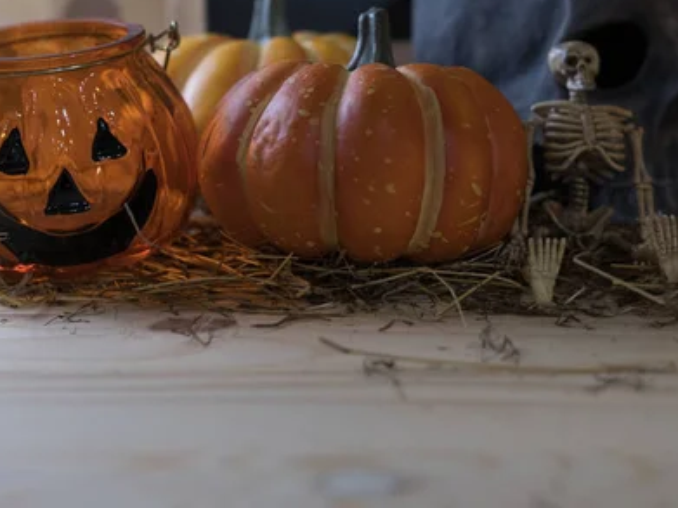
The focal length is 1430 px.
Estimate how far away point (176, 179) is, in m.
0.45
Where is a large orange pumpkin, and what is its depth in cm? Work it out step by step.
Position in the image: (366, 158)
Edges: (200, 155), (526, 162)
Span in the image = sqrt((526 - 200)^2 + (162 - 155)^2) = 326 px
Actual span: about 9.6 cm
Distance = focal length * actual span / span in the image = 1430 * 9.6 / 326 = 42.1 cm
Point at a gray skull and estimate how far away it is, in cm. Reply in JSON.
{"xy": [607, 2], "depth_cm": 47.1}
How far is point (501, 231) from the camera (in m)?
0.44
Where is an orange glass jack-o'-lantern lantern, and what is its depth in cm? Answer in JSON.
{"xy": [51, 148], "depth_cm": 42.3}
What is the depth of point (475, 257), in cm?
44.3
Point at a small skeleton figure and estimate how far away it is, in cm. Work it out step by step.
Position in the image: (583, 167)
Edges: (566, 42), (600, 236)
Span in the image = sqrt((600 - 566)^2 + (236 - 42)^2) = 197 px
Actual span: about 6.2 cm
Distance = focal length * actual span / span in the image = 1430 * 6.2 / 197 = 45.0 cm
